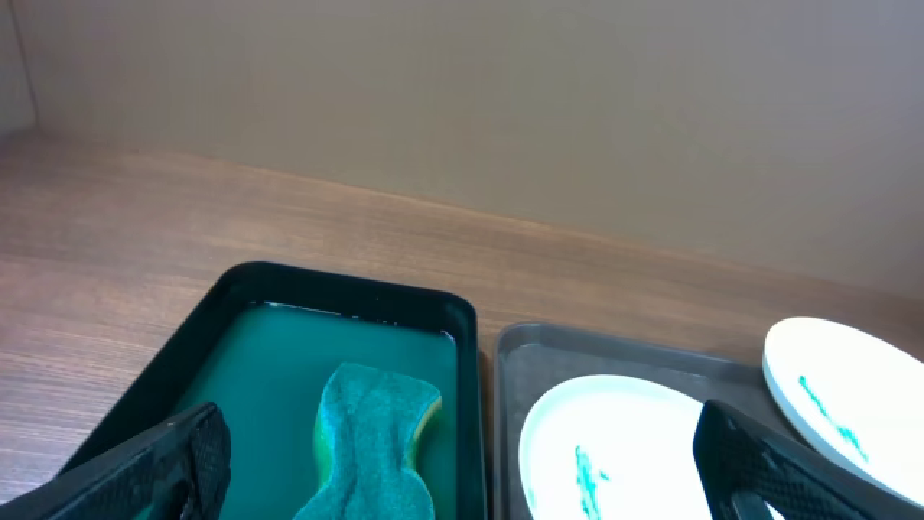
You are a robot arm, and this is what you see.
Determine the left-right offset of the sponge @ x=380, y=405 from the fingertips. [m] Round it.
Just about 0.05 m left.
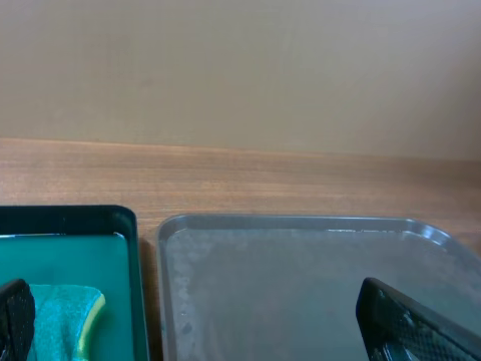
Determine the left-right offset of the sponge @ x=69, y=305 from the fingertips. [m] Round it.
Just about 0.10 m left.
